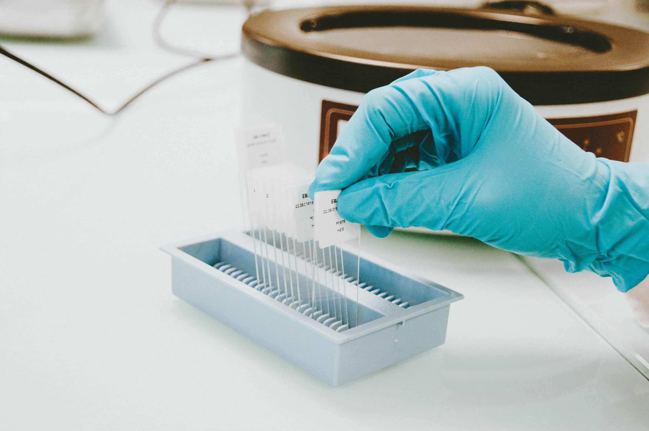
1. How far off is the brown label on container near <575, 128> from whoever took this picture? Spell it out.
Fifty-three centimetres
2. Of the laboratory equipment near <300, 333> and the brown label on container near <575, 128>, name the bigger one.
The brown label on container
